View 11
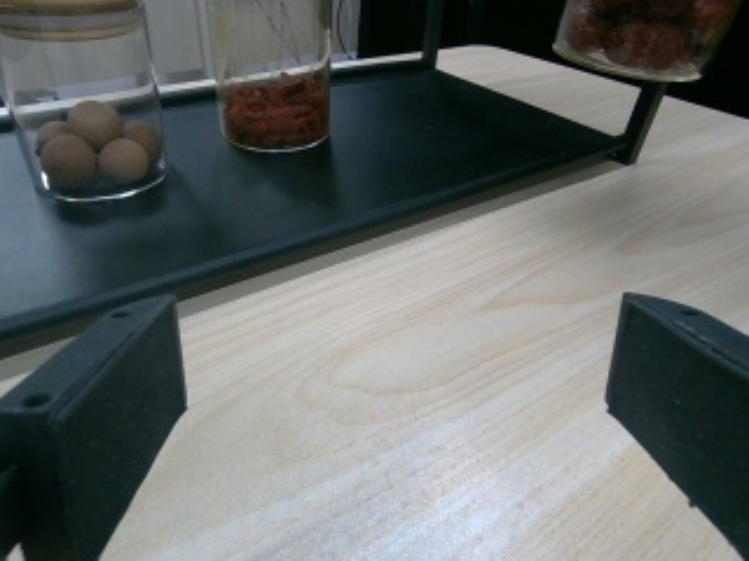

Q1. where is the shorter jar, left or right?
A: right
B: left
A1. A: right

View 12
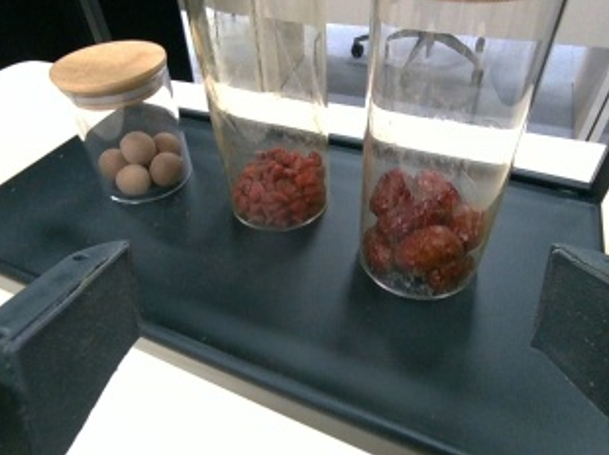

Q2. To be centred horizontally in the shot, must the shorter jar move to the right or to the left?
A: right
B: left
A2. A: right

